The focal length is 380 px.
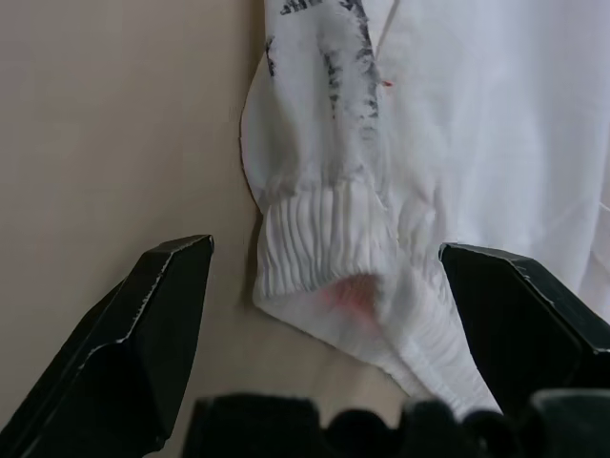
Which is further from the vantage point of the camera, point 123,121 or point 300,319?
point 300,319

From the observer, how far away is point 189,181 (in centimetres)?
9.8

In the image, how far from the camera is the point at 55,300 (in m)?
0.085

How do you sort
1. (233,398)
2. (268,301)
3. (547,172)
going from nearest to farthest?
(233,398), (268,301), (547,172)

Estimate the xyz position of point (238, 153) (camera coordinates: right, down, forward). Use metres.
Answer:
(-0.018, -0.022, 0.107)

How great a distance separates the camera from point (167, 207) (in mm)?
96

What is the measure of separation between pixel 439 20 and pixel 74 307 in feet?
0.441

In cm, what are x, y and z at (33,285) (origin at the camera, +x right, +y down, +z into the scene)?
(-5.9, 1.2, 8.2)

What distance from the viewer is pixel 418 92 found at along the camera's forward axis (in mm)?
123

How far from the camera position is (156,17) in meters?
0.090

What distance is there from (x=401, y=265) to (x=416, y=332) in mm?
25

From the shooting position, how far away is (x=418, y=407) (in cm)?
5.8

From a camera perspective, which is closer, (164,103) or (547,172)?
(164,103)

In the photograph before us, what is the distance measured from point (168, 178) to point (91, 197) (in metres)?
0.018

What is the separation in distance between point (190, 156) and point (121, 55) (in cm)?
2.7

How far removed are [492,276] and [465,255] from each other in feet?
0.040

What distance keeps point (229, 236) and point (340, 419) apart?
2.41 inches

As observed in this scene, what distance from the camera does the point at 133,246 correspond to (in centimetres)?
9.3

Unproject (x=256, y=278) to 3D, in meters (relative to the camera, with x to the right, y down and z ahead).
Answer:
(-0.013, 0.014, 0.107)

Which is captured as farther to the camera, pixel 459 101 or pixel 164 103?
pixel 459 101

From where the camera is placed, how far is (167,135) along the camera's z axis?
94 millimetres

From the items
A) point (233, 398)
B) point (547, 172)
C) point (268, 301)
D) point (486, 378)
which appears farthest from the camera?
point (547, 172)

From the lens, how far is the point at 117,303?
0.064 m
